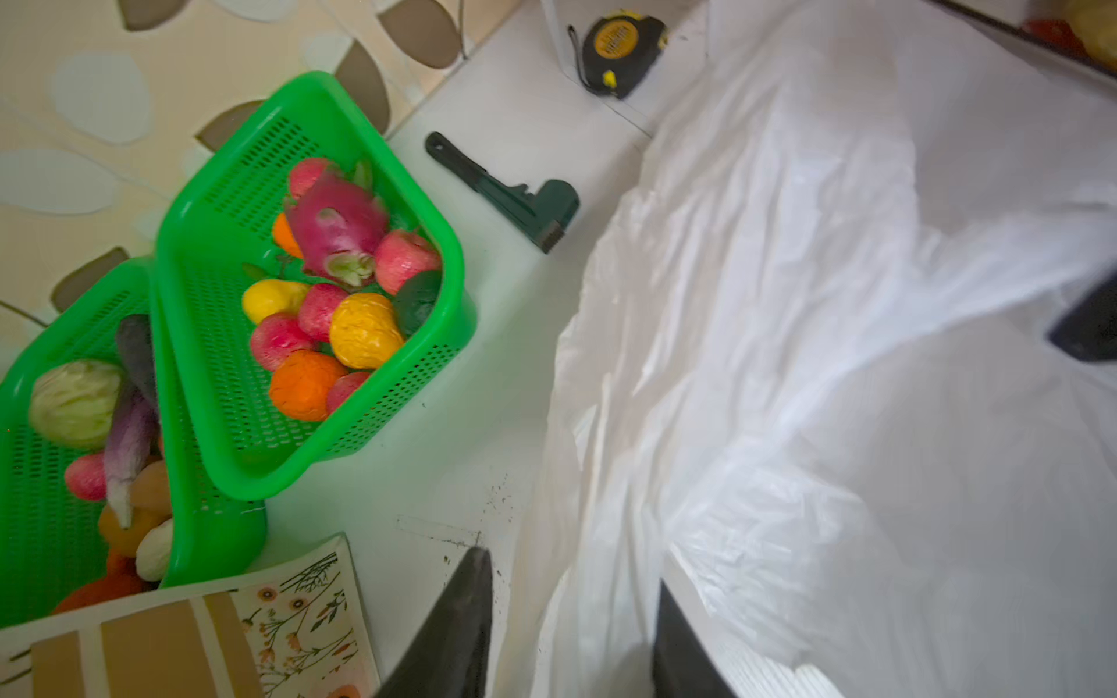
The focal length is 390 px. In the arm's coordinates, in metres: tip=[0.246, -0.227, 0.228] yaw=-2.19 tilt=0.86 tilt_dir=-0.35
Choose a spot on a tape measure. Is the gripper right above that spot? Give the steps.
Tape measure: pixel (626, 39)
Where the gripper would land: (638, 526)
Offset right in the picture ~ 0.024 m (measured parallel to the ground, though from here the point appears left of the landing spot)
Offset up in the picture ~ 0.403 m
Picture right, in the arm's axes = (cos(yaw), sin(yaw)) = (cos(-2.19), sin(-2.19)) = (-0.580, -0.814)
Picture up, in the arm's axes = (-sin(yaw), cos(yaw)) = (0.814, -0.580)
Move = offset right * picture right + offset up * picture up = 0.024 * (-0.580, -0.814) + 0.403 * (0.814, -0.580) = (0.314, -0.253) m
Target = tip + move = (0.246, -0.227) + (0.314, -0.253) = (0.560, -0.480) m
Distance to move = sqrt(0.314**2 + (-0.253)**2) = 0.403 m
Lined up (within 0.02 m)? 0.403 >= 0.02, so no
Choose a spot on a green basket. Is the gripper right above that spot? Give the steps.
Green basket: pixel (262, 449)
Where the gripper would land: (638, 526)
Offset right in the picture ~ -0.316 m
Offset up in the picture ~ 0.057 m
Picture right, in the arm's axes = (cos(yaw), sin(yaw)) = (cos(-2.19), sin(-2.19)) = (-0.580, -0.814)
Picture up, in the arm's axes = (-sin(yaw), cos(yaw)) = (0.814, -0.580)
Move = offset right * picture right + offset up * picture up = -0.316 * (-0.580, -0.814) + 0.057 * (0.814, -0.580) = (0.230, 0.224) m
Target = tip + move = (0.246, -0.227) + (0.230, 0.224) = (0.476, -0.003) m
Distance to move = sqrt(0.230**2 + 0.224**2) = 0.321 m
Lined up (within 0.02 m)? 0.321 >= 0.02, so no
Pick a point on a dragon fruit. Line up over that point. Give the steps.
Dragon fruit: pixel (339, 224)
Where the gripper would land: (638, 526)
Offset right in the picture ~ -0.242 m
Offset up in the picture ~ 0.238 m
Picture right, in the arm's axes = (cos(yaw), sin(yaw)) = (cos(-2.19), sin(-2.19)) = (-0.580, -0.814)
Picture up, in the arm's axes = (-sin(yaw), cos(yaw)) = (0.814, -0.580)
Move = offset right * picture right + offset up * picture up = -0.242 * (-0.580, -0.814) + 0.238 * (0.814, -0.580) = (0.334, 0.059) m
Target = tip + move = (0.246, -0.227) + (0.334, 0.059) = (0.580, -0.168) m
Distance to move = sqrt(0.334**2 + 0.059**2) = 0.339 m
Already lined up (within 0.02 m)? 0.339 >= 0.02, so no
